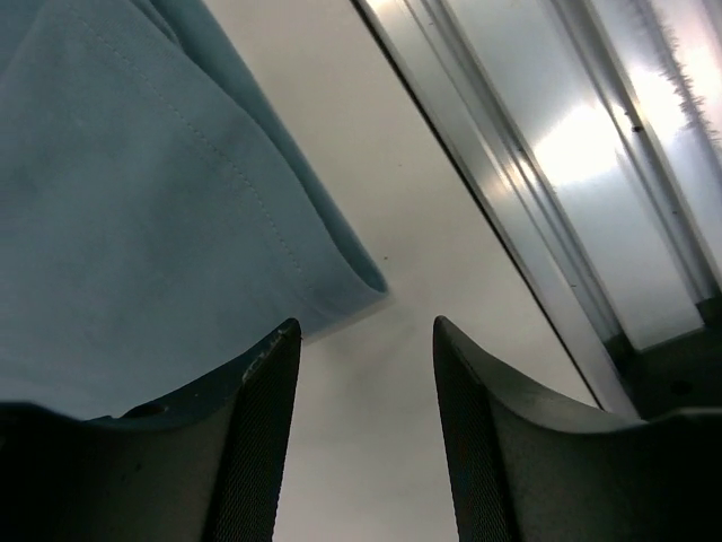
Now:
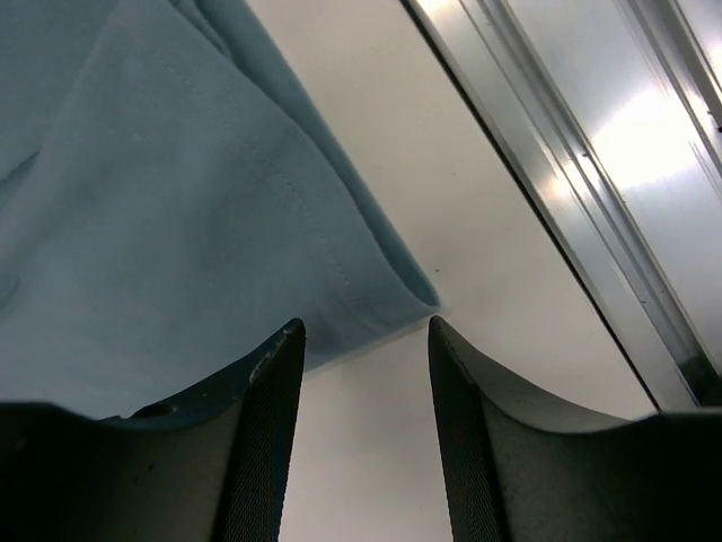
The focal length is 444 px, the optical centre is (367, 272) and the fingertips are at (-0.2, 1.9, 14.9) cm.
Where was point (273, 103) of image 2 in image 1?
[223, 91]
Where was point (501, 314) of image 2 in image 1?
[447, 299]
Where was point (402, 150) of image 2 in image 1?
[351, 142]
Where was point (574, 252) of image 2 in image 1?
[513, 242]
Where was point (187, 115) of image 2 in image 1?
[135, 102]
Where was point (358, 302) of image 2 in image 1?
[310, 289]
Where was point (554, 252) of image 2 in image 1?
[495, 242]
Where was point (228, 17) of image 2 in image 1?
[176, 3]
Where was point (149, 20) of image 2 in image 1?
[92, 2]
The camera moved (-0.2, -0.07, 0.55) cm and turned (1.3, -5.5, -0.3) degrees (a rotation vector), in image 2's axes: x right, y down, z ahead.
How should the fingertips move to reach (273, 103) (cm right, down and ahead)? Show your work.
Match in image 1: (223, 91)
Lens distortion: small
Without the rotation = (223, 91) rotated by (-1.3, 5.5, 0.3) degrees = (271, 106)
Shift in y = 106 − 103 = 3 px, too small to triangulate
Depth ≈ 14.2 cm
Right of the camera = (x − centre x) × depth ÷ focal length = (273 − 367) × 14.2 ÷ 444 = -3.0 cm
Down from the camera = (y − centre y) × depth ÷ focal length = (103 − 272) × 14.2 ÷ 444 = -5.4 cm
Offset = (right, down, depth) − fingertips = (-3.0, -5.4, 14.2) − (-0.2, 1.9, 14.9) = (-2.8, -7.3, -0.7) cm
Between the fingers? no
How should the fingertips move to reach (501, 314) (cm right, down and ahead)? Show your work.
Match in image 1: (447, 299)
Lens distortion: small
Without the rotation = (447, 299) rotated by (-1.3, 5.5, 0.3) degrees = (492, 310)
Shift in x = 492 − 501 = -9 px, too small to triangulate
Depth ≈ 14.8 cm
Right of the camera = (x − centre x) × depth ÷ focal length = (501 − 367) × 14.8 ÷ 444 = 4.5 cm
Down from the camera = (y − centre y) × depth ÷ focal length = (314 − 272) × 14.8 ÷ 444 = 1.4 cm
Offset = (right, down, depth) − fingertips = (4.5, 1.4, 14.8) − (-0.2, 1.9, 14.9) = (4.7, -0.5, -0.1) cm
Between the fingers? maybe
